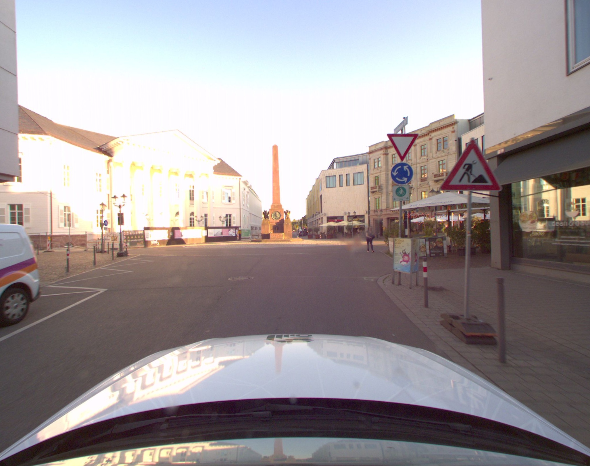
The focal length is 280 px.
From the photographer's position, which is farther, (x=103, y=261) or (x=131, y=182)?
(x=131, y=182)

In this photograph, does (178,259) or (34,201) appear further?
(34,201)

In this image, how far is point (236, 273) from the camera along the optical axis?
946cm

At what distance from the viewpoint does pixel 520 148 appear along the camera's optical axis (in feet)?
29.2

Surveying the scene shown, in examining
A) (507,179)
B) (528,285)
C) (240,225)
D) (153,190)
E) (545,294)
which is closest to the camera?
(545,294)

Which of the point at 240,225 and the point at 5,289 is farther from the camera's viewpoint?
the point at 240,225

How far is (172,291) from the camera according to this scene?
22.9 ft

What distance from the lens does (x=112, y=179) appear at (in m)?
40.3

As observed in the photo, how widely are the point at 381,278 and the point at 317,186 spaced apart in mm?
57849

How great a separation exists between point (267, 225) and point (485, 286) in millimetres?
26668

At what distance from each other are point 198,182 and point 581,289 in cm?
4941

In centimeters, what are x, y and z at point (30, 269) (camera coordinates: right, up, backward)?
(-507, -69, -516)

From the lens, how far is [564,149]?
726 cm

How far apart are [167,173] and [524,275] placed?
5004 cm

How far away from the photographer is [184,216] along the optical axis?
4633cm

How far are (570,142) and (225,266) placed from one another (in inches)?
450

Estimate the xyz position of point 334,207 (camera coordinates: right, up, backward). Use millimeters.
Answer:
(8057, 5288, -58861)

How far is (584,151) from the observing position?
6503mm

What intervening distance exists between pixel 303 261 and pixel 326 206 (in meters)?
47.0

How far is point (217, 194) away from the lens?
56.5 meters

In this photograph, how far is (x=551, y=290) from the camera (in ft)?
21.6

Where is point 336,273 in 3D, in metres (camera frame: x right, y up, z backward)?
(1.37, -1.36, -9.46)

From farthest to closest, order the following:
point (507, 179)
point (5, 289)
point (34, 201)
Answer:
1. point (34, 201)
2. point (507, 179)
3. point (5, 289)
